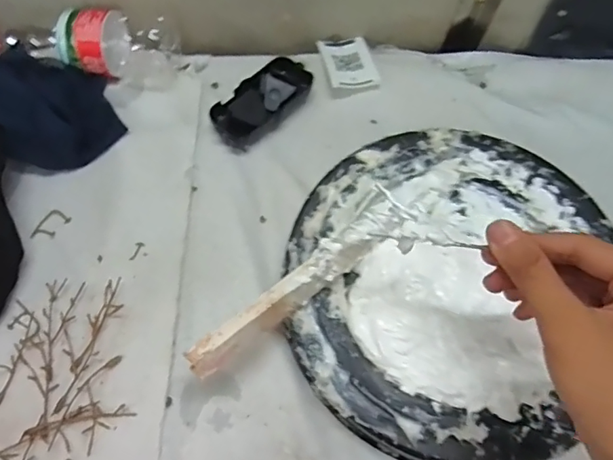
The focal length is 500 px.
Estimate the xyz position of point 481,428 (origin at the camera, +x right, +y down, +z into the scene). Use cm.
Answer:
(12.4, 14.0, 35.8)

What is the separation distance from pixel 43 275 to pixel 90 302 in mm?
52

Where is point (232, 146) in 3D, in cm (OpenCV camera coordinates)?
(-7.4, -8.3, 49.3)

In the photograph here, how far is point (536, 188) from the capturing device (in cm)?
43.5

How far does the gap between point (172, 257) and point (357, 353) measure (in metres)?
0.189

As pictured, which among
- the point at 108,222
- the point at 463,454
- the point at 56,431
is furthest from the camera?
the point at 108,222

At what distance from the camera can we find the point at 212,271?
1.468ft

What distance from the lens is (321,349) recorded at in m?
0.381

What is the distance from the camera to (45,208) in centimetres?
46.9

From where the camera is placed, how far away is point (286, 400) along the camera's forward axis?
0.403 meters

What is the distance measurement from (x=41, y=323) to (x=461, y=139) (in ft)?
1.325

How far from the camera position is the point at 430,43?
55.8 cm

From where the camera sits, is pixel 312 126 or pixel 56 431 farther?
pixel 312 126

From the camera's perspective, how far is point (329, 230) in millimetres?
418

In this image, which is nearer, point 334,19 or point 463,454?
point 463,454

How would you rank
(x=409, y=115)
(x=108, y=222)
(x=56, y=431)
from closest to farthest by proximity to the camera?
(x=56, y=431) → (x=108, y=222) → (x=409, y=115)

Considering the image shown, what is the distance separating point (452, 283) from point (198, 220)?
232mm

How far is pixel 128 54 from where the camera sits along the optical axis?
52.4cm

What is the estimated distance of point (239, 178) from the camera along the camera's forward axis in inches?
19.10

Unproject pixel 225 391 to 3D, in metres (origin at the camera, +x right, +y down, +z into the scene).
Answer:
(-0.067, 0.132, 0.409)

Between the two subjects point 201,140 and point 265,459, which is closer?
point 265,459

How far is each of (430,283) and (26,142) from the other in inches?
15.36

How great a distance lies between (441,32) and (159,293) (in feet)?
1.324
